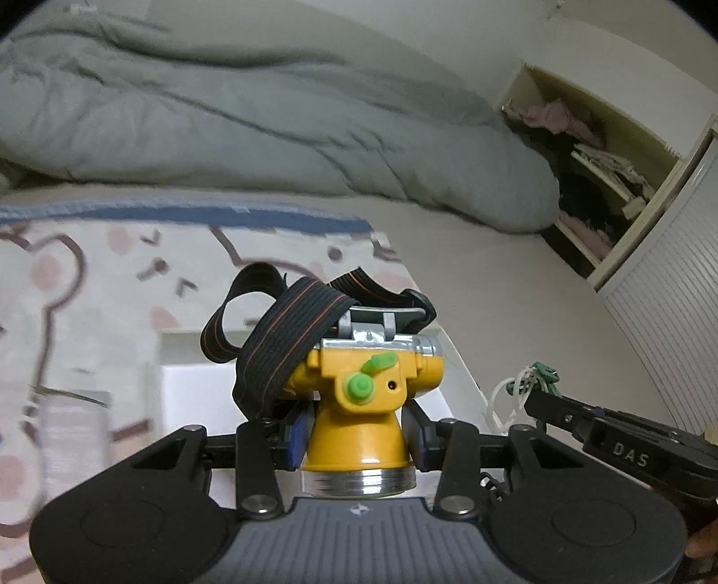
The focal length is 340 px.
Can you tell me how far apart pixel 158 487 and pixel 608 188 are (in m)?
1.383

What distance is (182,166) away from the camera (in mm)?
457

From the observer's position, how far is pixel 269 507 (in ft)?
0.198

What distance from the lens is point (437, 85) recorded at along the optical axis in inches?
33.78

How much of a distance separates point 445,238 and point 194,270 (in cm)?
56.3

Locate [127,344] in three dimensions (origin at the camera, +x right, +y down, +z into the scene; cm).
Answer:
(-22.4, 1.6, 27.1)

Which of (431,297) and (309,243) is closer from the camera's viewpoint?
(309,243)

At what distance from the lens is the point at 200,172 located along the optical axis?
0.479 metres

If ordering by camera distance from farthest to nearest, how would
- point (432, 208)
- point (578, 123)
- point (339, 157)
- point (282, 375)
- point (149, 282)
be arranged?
point (578, 123), point (432, 208), point (339, 157), point (149, 282), point (282, 375)

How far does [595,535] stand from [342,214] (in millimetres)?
626

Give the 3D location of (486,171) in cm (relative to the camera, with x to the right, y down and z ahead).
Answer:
(37.1, -45.0, 84.4)

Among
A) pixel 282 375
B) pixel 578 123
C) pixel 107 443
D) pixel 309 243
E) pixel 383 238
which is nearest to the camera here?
pixel 282 375

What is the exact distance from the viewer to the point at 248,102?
0.501 metres

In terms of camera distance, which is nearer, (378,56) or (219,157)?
(219,157)

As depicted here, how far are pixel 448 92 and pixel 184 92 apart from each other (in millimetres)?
834

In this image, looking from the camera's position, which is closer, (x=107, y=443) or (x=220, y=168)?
(x=107, y=443)

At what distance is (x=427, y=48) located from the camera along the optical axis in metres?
0.889

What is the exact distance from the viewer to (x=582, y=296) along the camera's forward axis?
35.54 inches

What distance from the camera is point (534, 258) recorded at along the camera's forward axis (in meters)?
0.922

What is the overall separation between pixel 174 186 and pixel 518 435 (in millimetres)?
594

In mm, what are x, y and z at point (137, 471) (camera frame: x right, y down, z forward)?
(-55, 35, 64)

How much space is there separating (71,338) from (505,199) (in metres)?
1.043

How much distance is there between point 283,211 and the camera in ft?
1.692
